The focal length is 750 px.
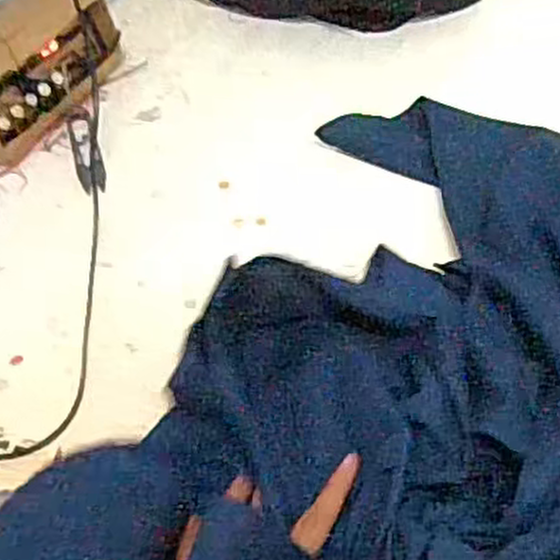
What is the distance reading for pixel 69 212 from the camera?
666 mm

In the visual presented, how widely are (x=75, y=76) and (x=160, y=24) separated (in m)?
0.13

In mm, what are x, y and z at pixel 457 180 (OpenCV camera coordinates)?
(149, -84, 616)

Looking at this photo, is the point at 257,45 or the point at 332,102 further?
the point at 257,45

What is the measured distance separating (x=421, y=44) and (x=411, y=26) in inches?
1.44

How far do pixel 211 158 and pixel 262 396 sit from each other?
12.03 inches

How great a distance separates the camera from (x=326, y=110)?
0.72 metres

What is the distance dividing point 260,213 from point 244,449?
0.25m

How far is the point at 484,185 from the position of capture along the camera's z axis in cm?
60.4

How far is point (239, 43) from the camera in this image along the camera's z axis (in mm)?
814

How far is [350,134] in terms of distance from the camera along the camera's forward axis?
67.5 cm

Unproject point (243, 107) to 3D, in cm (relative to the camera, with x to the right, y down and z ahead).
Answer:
(-3.0, -16.3, 74.0)

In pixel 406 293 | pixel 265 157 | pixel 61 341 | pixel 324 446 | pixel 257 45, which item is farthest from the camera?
pixel 257 45

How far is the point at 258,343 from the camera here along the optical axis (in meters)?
0.46

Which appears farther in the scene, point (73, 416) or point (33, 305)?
point (33, 305)

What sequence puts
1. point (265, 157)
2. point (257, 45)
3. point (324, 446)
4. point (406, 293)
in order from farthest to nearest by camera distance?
point (257, 45) > point (265, 157) > point (406, 293) > point (324, 446)

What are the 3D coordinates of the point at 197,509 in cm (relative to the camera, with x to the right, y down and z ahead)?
(-4.3, 12.4, 41.2)

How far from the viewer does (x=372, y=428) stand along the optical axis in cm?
43.8

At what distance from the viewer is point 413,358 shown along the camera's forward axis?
459 millimetres

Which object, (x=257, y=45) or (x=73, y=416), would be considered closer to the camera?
(x=73, y=416)

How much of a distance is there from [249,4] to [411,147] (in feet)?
0.98

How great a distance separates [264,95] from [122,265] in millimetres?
239

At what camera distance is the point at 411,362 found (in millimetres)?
457
